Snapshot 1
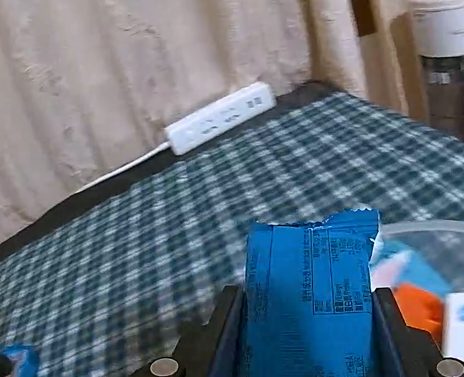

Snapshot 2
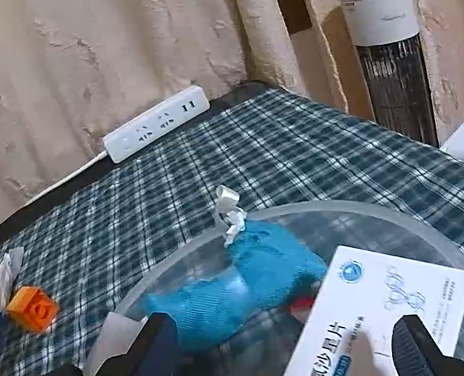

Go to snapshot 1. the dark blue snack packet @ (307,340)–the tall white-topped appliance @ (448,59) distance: 593 mm
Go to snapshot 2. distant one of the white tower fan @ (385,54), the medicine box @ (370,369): The white tower fan
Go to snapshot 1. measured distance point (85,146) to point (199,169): 222 mm
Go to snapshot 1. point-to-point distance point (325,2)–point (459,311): 504 mm
